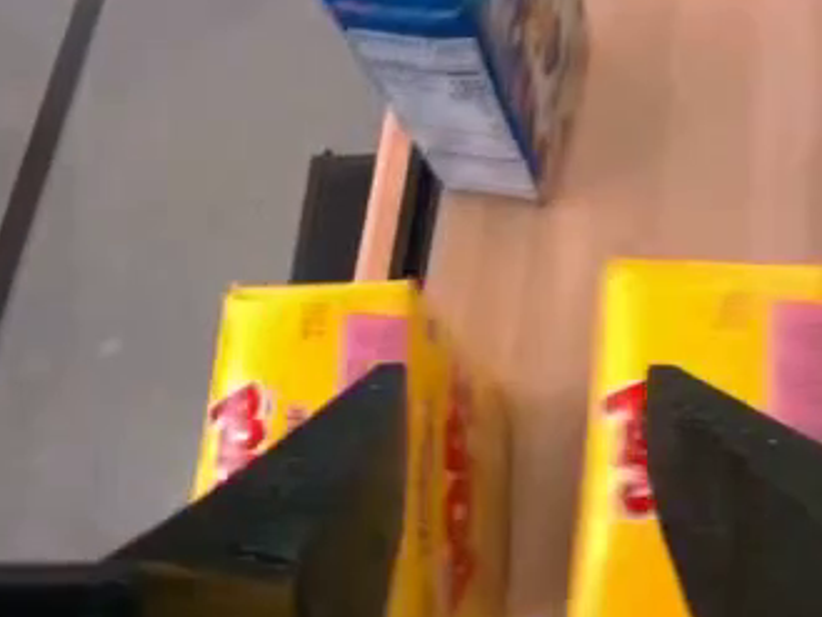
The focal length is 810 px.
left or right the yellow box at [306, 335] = left
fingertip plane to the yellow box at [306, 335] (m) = 0.049
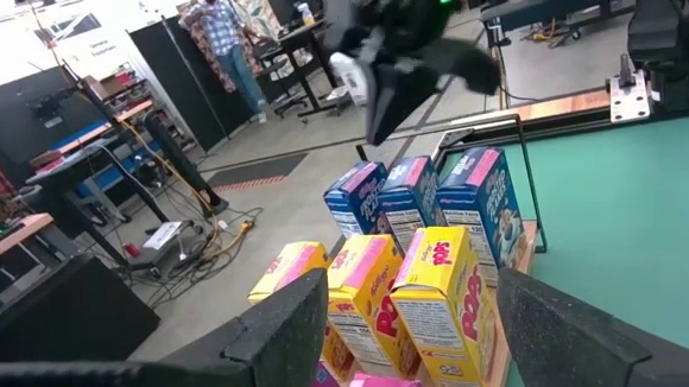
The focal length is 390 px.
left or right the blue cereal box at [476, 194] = right
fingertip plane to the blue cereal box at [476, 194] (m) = 0.216
